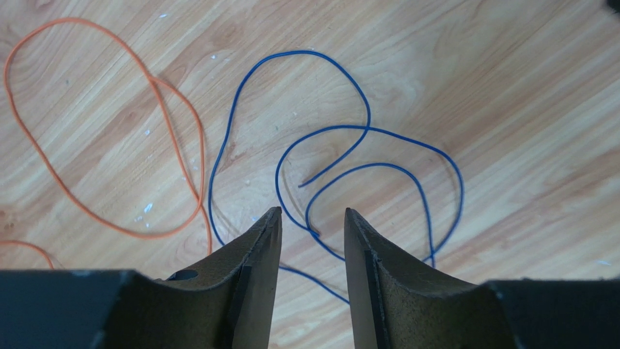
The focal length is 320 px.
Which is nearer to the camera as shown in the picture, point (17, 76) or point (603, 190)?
point (603, 190)

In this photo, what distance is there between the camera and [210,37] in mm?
194

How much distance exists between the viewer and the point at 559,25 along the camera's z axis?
0.551 feet

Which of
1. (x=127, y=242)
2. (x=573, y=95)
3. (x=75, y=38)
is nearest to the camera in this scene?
(x=573, y=95)

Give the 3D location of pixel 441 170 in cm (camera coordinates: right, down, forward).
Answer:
(7.8, -0.4, 19.2)

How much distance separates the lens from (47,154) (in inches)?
8.93

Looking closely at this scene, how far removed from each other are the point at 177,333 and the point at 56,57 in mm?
249

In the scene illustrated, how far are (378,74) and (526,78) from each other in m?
0.083

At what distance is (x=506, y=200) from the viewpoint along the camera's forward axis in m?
0.190

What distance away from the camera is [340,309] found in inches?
8.71

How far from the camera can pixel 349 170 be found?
0.635 feet

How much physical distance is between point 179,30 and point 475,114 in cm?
18.7

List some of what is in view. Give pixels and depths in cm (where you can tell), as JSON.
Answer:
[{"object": "wooden table", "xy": [509, 87], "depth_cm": 17.7}, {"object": "blue cable", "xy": [367, 131]}, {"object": "orange cable", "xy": [201, 175]}]

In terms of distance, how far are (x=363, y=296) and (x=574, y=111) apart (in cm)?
17.3

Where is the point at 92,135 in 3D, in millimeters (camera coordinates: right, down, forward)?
(-156, -29, 219)

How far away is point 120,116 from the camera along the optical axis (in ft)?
0.698

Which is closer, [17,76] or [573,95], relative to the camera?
[573,95]

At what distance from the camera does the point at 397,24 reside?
178mm
